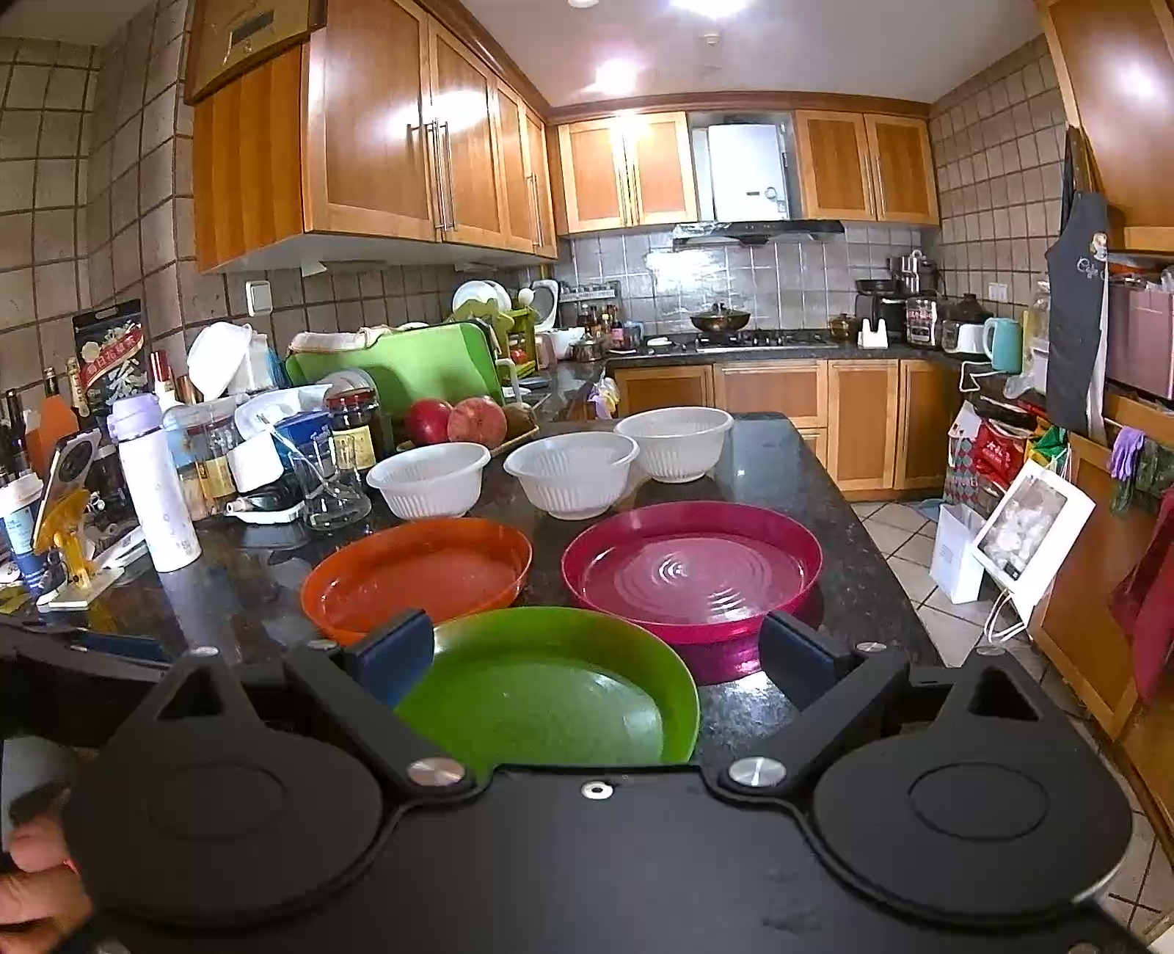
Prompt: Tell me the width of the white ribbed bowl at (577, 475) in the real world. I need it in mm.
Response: 96 mm

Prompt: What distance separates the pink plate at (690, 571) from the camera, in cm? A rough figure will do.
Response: 40 cm

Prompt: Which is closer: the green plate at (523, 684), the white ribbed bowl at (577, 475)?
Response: the green plate

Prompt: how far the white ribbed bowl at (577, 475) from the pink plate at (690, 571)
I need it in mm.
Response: 134 mm

